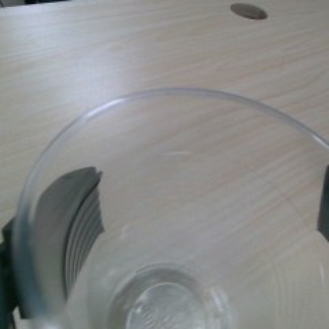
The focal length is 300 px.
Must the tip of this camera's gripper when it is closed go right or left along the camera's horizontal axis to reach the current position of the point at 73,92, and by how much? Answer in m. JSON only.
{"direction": "left", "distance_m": 0.083}

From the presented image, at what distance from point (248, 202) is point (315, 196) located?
1.83 inches

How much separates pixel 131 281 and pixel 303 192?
0.399 feet

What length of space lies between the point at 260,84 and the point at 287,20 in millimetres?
173

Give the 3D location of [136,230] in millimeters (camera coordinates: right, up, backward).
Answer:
(-14, -33, -150)

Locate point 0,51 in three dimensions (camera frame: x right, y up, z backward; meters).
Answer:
(-0.134, 0.093, -0.250)

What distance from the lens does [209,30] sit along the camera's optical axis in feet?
1.05

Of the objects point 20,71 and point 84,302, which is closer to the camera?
point 84,302

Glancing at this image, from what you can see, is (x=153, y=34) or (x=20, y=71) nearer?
(x=20, y=71)

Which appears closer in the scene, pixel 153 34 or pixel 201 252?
pixel 201 252

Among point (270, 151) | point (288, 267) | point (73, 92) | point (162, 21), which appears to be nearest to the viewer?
point (288, 267)

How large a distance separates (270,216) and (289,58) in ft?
0.68

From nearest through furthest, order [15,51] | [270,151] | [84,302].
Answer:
[84,302]
[270,151]
[15,51]

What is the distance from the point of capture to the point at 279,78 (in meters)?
0.27

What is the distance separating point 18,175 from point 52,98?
2.85 inches

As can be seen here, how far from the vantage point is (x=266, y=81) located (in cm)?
26.7

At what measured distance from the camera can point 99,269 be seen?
0.13 meters

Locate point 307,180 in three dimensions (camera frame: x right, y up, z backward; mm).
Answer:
(95, -10, -191)

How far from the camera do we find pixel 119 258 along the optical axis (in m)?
0.14

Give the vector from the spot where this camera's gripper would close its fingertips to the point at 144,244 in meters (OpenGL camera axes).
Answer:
(-0.025, -0.031, -0.031)

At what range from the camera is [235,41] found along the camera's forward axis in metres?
0.31

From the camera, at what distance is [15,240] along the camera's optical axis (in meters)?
0.07

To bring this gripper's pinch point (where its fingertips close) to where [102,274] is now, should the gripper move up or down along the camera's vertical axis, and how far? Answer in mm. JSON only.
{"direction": "down", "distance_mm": 38}

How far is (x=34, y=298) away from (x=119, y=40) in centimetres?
26.4

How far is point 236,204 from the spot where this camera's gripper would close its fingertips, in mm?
68

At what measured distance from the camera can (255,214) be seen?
0.558ft

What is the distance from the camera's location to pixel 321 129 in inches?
9.04
